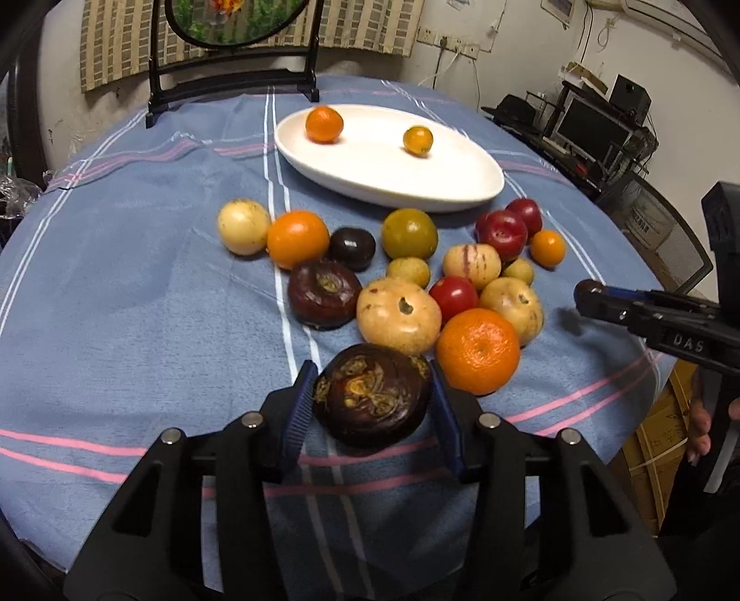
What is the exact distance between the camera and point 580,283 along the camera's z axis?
167 millimetres

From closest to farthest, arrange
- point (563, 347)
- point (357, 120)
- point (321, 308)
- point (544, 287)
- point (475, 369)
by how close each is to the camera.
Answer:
point (475, 369)
point (321, 308)
point (563, 347)
point (544, 287)
point (357, 120)

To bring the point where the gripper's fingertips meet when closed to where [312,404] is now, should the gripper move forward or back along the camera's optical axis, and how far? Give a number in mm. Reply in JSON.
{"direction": "back", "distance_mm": 28}

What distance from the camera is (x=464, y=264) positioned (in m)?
0.169

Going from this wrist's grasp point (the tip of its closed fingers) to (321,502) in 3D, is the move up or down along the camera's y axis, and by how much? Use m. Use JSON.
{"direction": "down", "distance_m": 0.044}

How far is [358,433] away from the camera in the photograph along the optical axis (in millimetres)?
91

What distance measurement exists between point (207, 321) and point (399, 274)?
0.114 metres

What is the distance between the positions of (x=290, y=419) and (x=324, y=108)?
0.322m

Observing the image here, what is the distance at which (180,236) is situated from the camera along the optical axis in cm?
17.6

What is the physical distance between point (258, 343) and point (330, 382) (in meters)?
0.056

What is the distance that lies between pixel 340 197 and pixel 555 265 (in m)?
0.204

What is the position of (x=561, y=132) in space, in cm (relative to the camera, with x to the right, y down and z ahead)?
(109.1, -91.7, 115.1)

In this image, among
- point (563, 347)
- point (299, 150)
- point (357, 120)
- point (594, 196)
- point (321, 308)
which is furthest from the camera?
point (594, 196)

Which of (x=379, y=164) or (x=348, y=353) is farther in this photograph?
(x=379, y=164)

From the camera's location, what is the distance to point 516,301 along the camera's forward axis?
0.153 m

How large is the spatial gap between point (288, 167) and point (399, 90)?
498 mm

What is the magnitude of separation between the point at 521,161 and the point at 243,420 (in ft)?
1.687

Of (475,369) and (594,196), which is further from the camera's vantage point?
(594,196)

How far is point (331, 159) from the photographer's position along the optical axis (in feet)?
0.896

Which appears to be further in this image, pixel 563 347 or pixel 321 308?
pixel 563 347

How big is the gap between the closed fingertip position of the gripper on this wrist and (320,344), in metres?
0.030

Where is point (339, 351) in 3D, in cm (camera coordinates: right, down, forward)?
(-1.6, 2.9, 14.4)

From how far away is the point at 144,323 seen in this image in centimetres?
12.9

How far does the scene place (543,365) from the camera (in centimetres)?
15.5

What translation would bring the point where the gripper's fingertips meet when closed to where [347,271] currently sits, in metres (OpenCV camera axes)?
(-0.012, -0.048, 0.030)

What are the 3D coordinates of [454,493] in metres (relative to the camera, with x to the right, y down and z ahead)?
(0.035, 0.083, 0.093)

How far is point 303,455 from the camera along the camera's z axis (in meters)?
0.100
